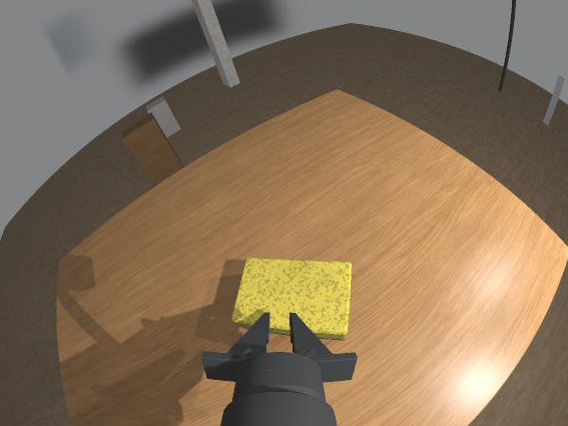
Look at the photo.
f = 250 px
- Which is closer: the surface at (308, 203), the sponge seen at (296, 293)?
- The nearer one is the sponge seen at (296, 293).
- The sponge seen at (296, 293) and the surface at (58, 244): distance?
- Just about 2.801 meters.
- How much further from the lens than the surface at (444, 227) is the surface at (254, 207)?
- The surface at (254, 207) sits 0.083 meters further back.
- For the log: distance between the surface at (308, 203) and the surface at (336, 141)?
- 0.141 meters or so.
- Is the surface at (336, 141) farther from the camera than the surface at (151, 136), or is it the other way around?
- The surface at (151, 136) sits farther back.
